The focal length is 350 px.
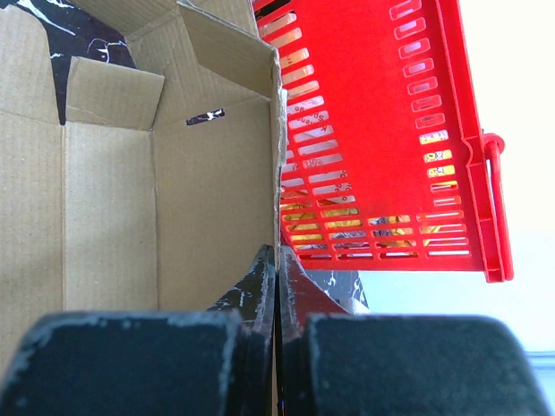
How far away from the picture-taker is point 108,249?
0.727ft

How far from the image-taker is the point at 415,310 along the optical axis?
0.742 metres

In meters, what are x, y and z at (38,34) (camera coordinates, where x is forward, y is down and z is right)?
(0.211, -0.104, -0.144)

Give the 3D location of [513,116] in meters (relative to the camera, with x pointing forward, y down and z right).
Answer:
(0.550, -0.146, 0.377)

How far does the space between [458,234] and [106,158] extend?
0.316m

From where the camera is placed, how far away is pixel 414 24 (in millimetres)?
274

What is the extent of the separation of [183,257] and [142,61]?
0.151m

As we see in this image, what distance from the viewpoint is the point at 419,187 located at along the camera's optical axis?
1.099 ft

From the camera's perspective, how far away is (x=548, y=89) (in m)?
0.520

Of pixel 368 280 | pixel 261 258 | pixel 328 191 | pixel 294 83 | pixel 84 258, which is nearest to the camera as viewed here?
pixel 261 258

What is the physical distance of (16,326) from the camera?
6.71 inches

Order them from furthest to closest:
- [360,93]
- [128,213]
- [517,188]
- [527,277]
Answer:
[527,277], [517,188], [360,93], [128,213]

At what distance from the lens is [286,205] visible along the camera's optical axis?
1.369 ft

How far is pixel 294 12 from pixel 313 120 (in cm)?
9.6

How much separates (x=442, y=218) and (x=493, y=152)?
3.14 inches

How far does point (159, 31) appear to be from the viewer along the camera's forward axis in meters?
0.251

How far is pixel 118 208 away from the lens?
0.233 meters

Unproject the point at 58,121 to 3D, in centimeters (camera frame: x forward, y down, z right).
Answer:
(21.0, -5.2, -13.1)

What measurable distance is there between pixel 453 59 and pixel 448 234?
16.5cm

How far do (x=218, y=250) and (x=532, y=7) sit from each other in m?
0.578

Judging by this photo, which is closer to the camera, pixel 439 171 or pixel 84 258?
pixel 84 258

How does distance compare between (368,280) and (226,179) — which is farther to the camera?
(368,280)

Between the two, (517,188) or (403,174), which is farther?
(517,188)
